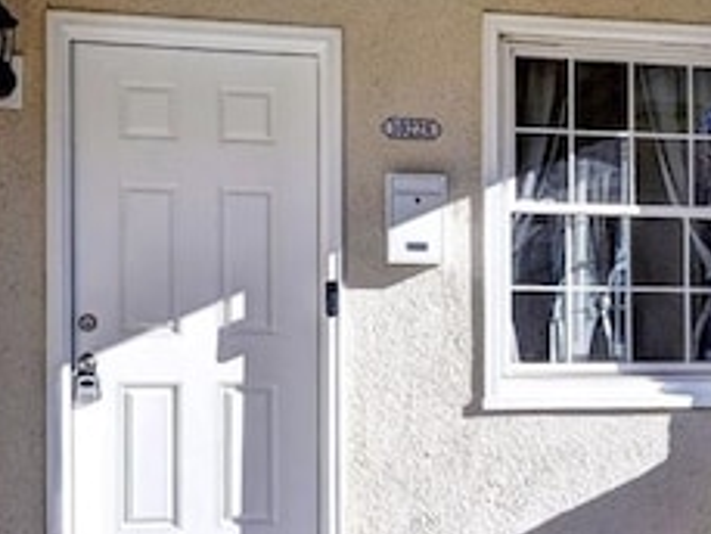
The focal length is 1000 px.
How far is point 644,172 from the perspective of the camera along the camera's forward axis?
16.2ft

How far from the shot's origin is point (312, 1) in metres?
4.61

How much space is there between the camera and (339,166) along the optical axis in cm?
460

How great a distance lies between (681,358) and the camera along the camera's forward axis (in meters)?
4.95

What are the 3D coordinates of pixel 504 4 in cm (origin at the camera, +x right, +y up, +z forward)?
(71, 123, 473)

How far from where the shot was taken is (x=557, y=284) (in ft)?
16.0

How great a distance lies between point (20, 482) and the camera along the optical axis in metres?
4.39

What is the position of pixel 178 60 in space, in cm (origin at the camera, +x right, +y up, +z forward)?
(-78, 92, 460)

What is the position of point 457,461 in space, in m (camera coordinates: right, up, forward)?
(0.48, -0.90, 4.59)

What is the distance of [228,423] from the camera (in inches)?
181

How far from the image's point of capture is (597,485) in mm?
4683

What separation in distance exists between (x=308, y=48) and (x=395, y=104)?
1.54 ft

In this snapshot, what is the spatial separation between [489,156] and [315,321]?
112 centimetres

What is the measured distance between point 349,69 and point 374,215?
0.67 meters

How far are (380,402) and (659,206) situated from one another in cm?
173

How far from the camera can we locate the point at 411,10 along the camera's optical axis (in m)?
4.66
